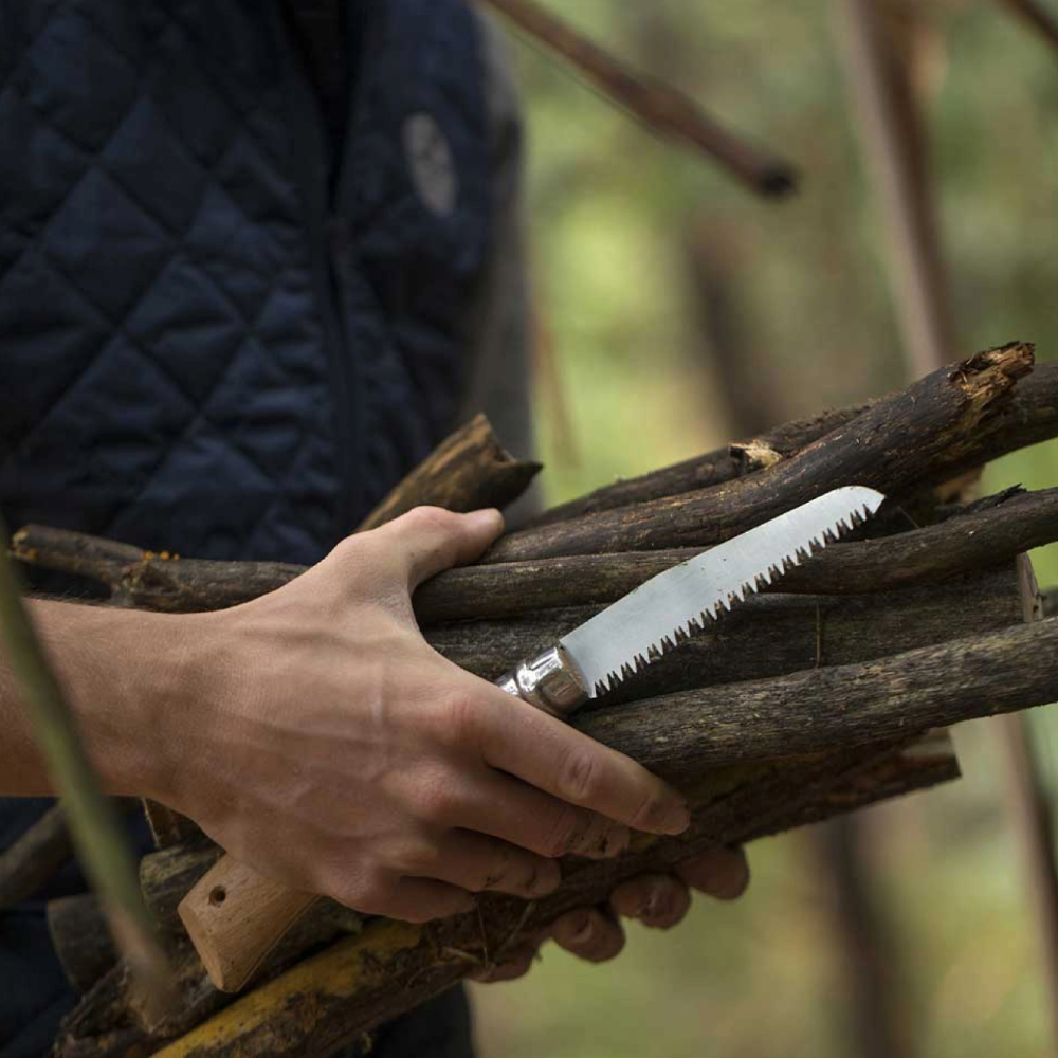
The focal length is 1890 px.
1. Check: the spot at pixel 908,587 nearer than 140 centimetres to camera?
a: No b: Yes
b
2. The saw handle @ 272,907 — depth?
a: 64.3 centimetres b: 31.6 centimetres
a
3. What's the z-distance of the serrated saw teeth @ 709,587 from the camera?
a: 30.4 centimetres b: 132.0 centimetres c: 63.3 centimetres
c
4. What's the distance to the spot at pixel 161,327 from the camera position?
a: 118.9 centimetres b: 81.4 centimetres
b
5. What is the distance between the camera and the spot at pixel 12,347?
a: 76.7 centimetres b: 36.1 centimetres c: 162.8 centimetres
a
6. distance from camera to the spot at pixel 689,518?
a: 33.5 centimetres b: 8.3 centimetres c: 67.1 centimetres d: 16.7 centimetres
c
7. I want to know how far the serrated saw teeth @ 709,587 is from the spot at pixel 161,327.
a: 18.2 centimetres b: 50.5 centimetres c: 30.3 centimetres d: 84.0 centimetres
c
